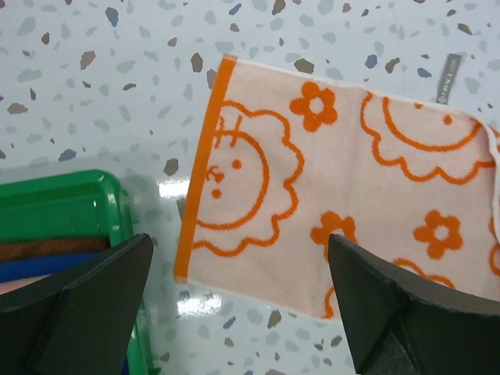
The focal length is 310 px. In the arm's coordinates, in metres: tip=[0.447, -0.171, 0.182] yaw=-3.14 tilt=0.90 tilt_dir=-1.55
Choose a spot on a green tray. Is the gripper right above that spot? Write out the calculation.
Green tray: pixel (80, 203)
Spot straight below the gripper: (248, 222)
Offset right in the picture ≈ -0.173 m
Offset up in the picture ≈ 0.018 m
Picture right, in the arm's axes = (cos(yaw), sin(yaw)) = (cos(-3.14), sin(-3.14)) = (-1.000, -0.002)
Picture up, in the arm's axes = (-sin(yaw), cos(yaw)) = (0.002, -1.000)
Move = offset right · picture right + offset up · picture up = -0.173 · (-1.000, -0.002) + 0.018 · (0.002, -1.000) = (0.173, -0.018) m
Target = tip + move = (0.447, -0.171) + (0.173, -0.018) = (0.620, -0.189) m
Length of the move = √(0.173² + (-0.018)²) = 0.174 m
Lined up (within 0.02 m)? 0.174 ≥ 0.02, so no
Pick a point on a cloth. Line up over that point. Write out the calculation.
Cloth: pixel (306, 158)
Spot straight below the gripper: (248, 222)
Offset right in the picture ≈ 0.060 m
Offset up in the picture ≈ 0.067 m
Picture right, in the arm's axes = (cos(yaw), sin(yaw)) = (cos(-3.14), sin(-3.14)) = (-1.000, -0.002)
Picture up, in the arm's axes = (-sin(yaw), cos(yaw)) = (0.002, -1.000)
Move = offset right · picture right + offset up · picture up = 0.060 · (-1.000, -0.002) + 0.067 · (0.002, -1.000) = (-0.060, -0.067) m
Target = tip + move = (0.447, -0.171) + (-0.060, -0.067) = (0.387, -0.238) m
Length of the move = √((-0.060)² + (-0.067)²) = 0.090 m
Lined up to begin with (within 0.02 m)? 0.090 ≥ 0.02, so no
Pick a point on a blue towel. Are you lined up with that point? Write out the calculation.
Blue towel: pixel (16, 269)
Spot straight below the gripper: (248, 222)
Offset right in the picture ≈ -0.214 m
Offset up in the picture ≈ -0.044 m
Picture right, in the arm's axes = (cos(yaw), sin(yaw)) = (cos(-3.14), sin(-3.14)) = (-1.000, -0.002)
Picture up, in the arm's axes = (-sin(yaw), cos(yaw)) = (0.002, -1.000)
Move = offset right · picture right + offset up · picture up = -0.214 · (-1.000, -0.002) + (-0.044) · (0.002, -1.000) = (0.214, 0.044) m
Target = tip + move = (0.447, -0.171) + (0.214, 0.044) = (0.661, -0.127) m
Length of the move = √(0.214² + 0.044²) = 0.218 m
Lined up (within 0.02 m)? 0.218 ≥ 0.02, so no
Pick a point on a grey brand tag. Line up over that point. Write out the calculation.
Grey brand tag: pixel (448, 76)
Spot straight below the gripper: (248, 222)
Offset right in the picture ≈ 0.210 m
Offset up in the picture ≈ 0.156 m
Picture right, in the arm's axes = (cos(yaw), sin(yaw)) = (cos(-3.14), sin(-3.14)) = (-1.000, -0.002)
Picture up, in the arm's axes = (-sin(yaw), cos(yaw)) = (0.002, -1.000)
Move = offset right · picture right + offset up · picture up = 0.210 · (-1.000, -0.002) + 0.156 · (0.002, -1.000) = (-0.210, -0.156) m
Target = tip + move = (0.447, -0.171) + (-0.210, -0.156) = (0.237, -0.327) m
Length of the move = √((-0.210)² + (-0.156)²) = 0.262 m
Lined up to begin with (within 0.02 m)? 0.262 ≥ 0.02, so no
